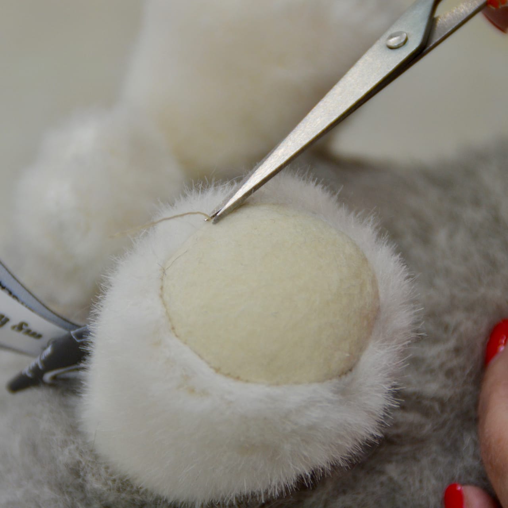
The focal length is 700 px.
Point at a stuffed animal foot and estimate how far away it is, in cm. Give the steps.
Location: (247, 346)
Opposite edges: (108, 460), (377, 237)
Size in the image = √((377 - 108)² + (460 - 237)²) = 349 px
Actual size ≈ 5.9 cm
Distance = focal length × actual size / size in the image = 700 × 5.9 / 349 = 11.8 cm
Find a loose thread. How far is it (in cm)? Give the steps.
Location: (159, 221)
Opposite edges: (109, 236), (206, 214)
Size in the image = √((206 - 109)² + (236 - 214)²) = 99 px
Actual size ≈ 2.0 cm
Distance = focal length × actual size / size in the image = 700 × 2.0 / 99 = 14.1 cm
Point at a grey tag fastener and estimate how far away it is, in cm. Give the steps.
Location: (54, 362)
Opposite edges: (11, 391), (87, 335)
Size in the image = √((87 - 11)² + (391 - 335)²) = 94 px
Actual size ≈ 2.3 cm
Distance = focal length × actual size / size in the image = 700 × 2.3 / 94 = 17.1 cm
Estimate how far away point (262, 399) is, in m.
0.112
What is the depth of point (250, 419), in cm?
11.3
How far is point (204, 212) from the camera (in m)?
0.132
